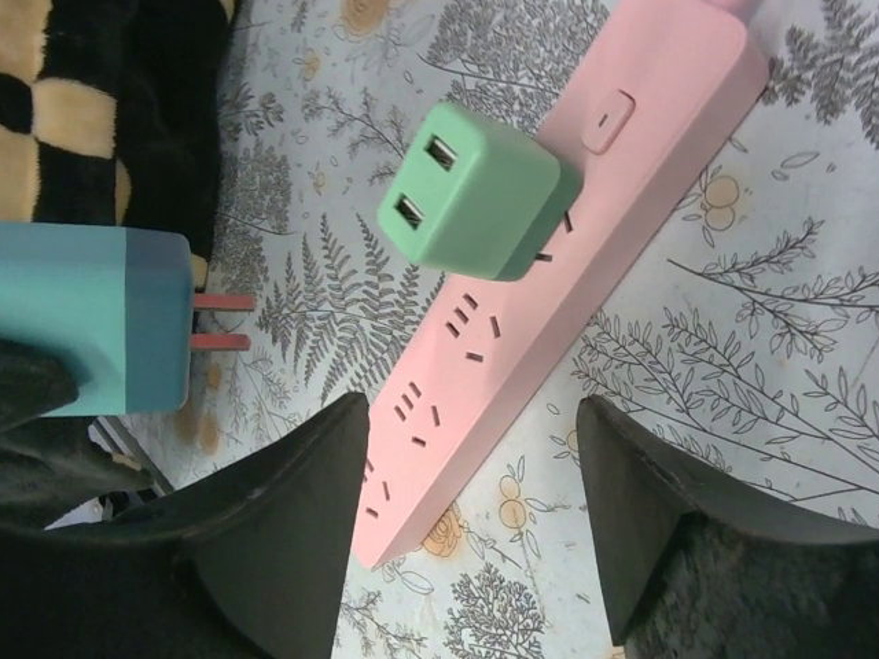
If you spun the picture half a turn, which of the green plug at (471, 194) or the teal plug at (67, 316) would sit higher in the frame?
=> The teal plug.
From the camera's view, which side of the teal plug at (67, 316) should I push, right or left, to slide it toward the green plug at (471, 194)?
=> Left.
If detections are sorted by top-left-origin y in descending order, which comes first, the green plug at (471, 194) or the teal plug at (67, 316)?
=> The teal plug.
After releasing the teal plug at (67, 316), which way in the camera image should the wrist move to get to the green plug at (471, 194), left or right?
=> Right.
For the teal plug at (67, 316) and the pink power strip at (548, 287) to be equally far from the camera by moving only the pink power strip at (548, 287), should the pink power strip at (548, 287) go toward the camera or away from the camera?
=> Toward the camera.
